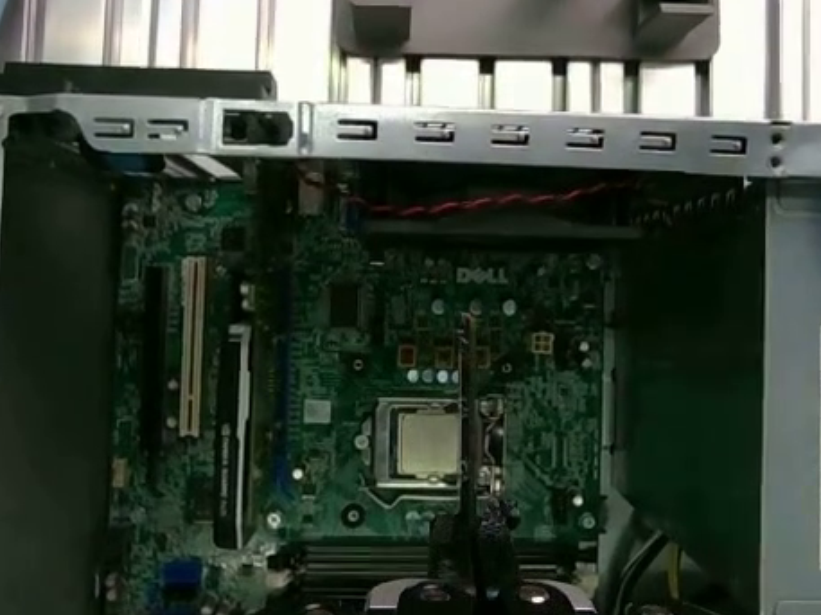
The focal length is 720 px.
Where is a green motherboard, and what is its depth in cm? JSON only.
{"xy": [290, 362], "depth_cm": 35.5}
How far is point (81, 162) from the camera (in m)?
0.309
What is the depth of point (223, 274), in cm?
35.1
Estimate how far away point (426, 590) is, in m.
0.113
